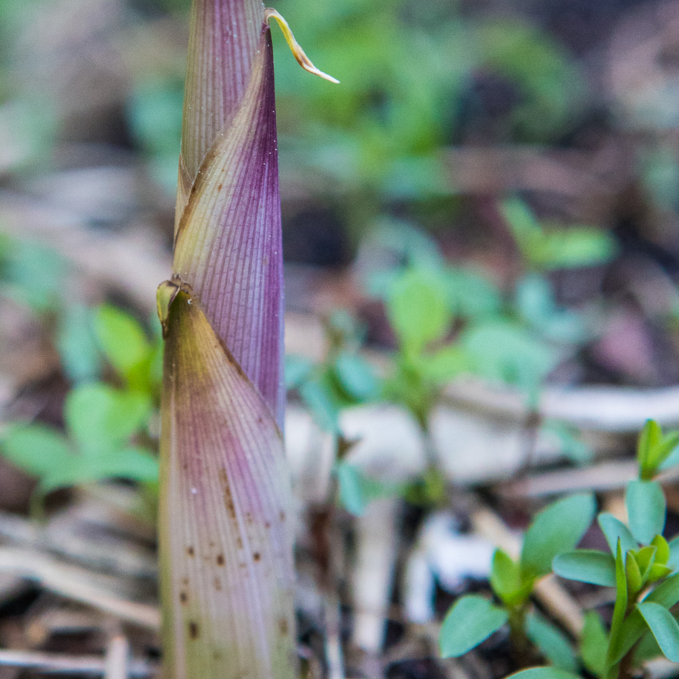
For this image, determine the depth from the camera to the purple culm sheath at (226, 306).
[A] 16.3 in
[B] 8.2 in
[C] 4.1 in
[B]
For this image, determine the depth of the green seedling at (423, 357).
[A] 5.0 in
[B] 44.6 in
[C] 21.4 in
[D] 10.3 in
[D]
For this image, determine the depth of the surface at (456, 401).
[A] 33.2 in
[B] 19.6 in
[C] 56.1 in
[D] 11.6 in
[D]
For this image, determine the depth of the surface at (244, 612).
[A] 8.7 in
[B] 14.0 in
[A]
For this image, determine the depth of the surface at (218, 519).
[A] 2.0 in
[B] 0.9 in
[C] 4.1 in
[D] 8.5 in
[D]
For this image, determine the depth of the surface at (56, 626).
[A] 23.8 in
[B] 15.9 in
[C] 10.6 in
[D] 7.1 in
[C]
